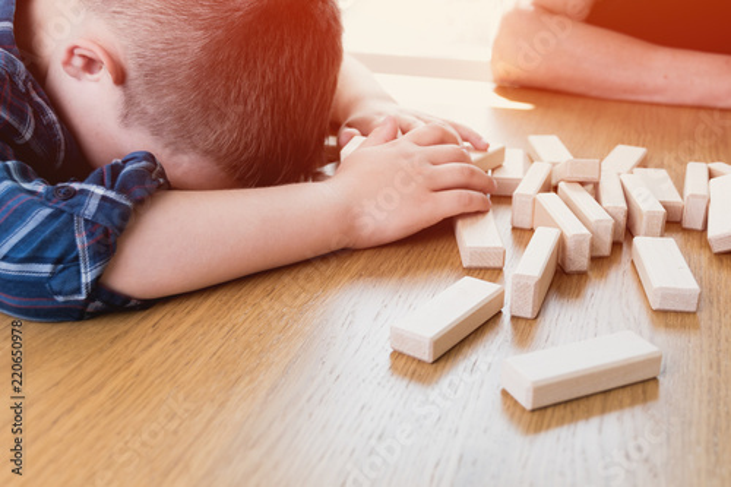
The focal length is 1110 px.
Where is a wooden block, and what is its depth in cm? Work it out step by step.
Location: (579, 369)
Edge pixels: (502, 385), (661, 353)
Apparent size = √((661 - 502)² + (385 - 353)²) = 162 px
Real size ≈ 7.2 cm
Distance = focal length × real size / apparent size = 1110 × 7.2 / 162 = 49.3 cm
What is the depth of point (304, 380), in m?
0.500
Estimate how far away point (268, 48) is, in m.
0.630
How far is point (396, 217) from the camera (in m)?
0.624
